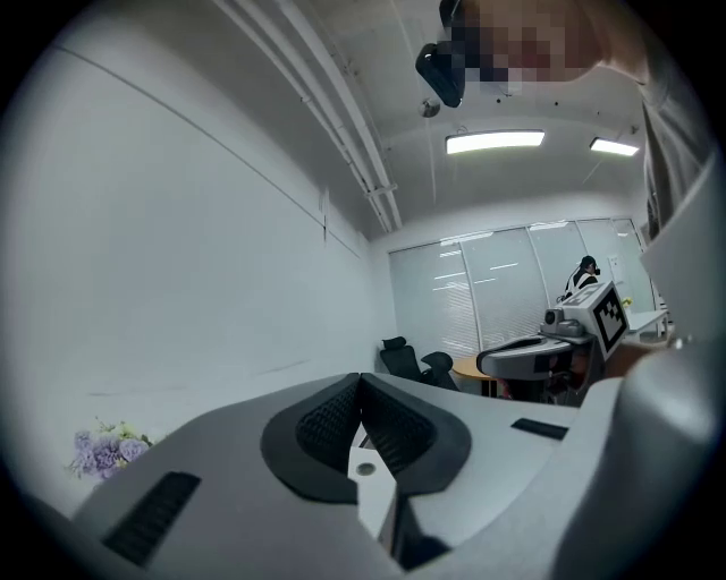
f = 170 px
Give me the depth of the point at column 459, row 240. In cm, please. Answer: 213.4
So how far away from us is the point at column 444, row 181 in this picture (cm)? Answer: 227.2
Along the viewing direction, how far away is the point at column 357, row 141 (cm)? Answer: 118.6
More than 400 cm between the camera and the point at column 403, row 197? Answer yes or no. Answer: no
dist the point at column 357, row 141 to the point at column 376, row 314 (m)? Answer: 1.987
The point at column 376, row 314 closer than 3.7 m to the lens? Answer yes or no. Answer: yes
